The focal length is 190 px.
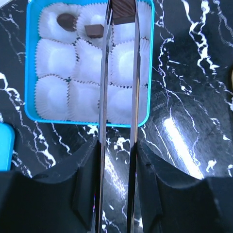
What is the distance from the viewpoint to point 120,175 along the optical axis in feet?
1.067

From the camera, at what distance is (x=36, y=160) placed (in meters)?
0.347

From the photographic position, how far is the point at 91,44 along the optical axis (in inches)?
11.91

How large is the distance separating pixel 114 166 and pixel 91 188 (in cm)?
21.6

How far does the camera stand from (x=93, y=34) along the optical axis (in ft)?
0.977

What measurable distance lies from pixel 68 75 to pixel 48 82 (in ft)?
0.117

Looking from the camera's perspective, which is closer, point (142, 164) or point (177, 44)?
point (142, 164)

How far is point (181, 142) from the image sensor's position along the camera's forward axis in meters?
0.308

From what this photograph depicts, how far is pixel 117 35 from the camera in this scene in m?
0.292

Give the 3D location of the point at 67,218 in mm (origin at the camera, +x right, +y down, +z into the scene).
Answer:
(-17, 36, 66)

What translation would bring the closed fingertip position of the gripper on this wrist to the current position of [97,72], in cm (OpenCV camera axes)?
(-3.0, -9.0, 15.0)

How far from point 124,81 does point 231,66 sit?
0.556 ft

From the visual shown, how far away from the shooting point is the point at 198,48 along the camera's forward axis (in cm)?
29.8

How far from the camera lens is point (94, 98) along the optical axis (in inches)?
11.65

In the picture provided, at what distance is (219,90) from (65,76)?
245 mm

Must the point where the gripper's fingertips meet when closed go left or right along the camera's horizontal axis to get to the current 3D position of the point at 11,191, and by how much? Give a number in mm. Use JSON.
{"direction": "left", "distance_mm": 21}

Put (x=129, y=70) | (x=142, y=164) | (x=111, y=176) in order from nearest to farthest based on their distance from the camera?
(x=142, y=164), (x=129, y=70), (x=111, y=176)

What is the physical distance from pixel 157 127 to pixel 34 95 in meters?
0.207

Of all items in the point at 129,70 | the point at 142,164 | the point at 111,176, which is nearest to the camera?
the point at 142,164

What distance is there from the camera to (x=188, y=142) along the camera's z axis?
0.307 m

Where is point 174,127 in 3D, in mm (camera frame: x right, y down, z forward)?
(95, 19, 309)

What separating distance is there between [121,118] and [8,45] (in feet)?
0.806

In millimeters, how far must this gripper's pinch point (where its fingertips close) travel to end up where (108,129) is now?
176

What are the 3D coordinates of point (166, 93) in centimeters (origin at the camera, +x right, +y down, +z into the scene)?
(8.2, -3.8, 30.8)

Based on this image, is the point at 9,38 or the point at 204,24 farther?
the point at 9,38

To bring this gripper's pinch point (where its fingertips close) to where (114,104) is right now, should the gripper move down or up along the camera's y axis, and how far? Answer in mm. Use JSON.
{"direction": "up", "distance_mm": 39}
